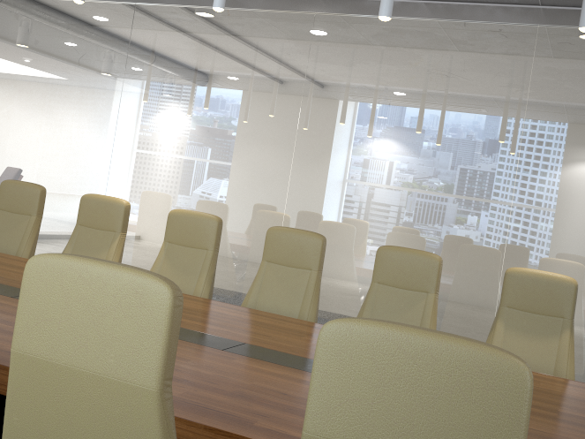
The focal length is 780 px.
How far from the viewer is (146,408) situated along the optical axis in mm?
1810

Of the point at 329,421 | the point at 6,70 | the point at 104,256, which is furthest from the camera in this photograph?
the point at 6,70

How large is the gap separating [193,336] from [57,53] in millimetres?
5524

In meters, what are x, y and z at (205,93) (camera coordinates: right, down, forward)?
(-0.86, -1.25, 7.65)

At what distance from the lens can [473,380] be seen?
1540 mm

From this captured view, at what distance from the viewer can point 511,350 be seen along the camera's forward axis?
486 centimetres

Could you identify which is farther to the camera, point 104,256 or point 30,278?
point 104,256

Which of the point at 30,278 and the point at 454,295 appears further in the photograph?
the point at 454,295

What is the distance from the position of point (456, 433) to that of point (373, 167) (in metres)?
5.56

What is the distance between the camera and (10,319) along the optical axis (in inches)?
136

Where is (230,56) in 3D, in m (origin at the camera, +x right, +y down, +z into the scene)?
(-0.60, -1.59, 7.56)

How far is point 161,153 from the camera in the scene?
7.81m

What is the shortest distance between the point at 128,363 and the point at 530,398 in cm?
88

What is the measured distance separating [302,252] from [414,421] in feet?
12.4

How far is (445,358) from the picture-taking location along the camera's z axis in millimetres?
1561

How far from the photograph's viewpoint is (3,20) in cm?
858

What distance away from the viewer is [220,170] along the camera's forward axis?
7.57m

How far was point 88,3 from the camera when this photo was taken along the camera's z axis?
818 centimetres

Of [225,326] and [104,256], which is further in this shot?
[104,256]

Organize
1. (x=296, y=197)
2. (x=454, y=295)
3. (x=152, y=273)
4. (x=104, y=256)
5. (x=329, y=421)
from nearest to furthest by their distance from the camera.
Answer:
(x=329, y=421) → (x=152, y=273) → (x=104, y=256) → (x=454, y=295) → (x=296, y=197)

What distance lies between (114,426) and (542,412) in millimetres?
2108

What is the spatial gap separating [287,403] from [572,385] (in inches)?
74.9

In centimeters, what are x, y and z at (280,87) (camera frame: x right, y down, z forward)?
(-12, -126, 737)
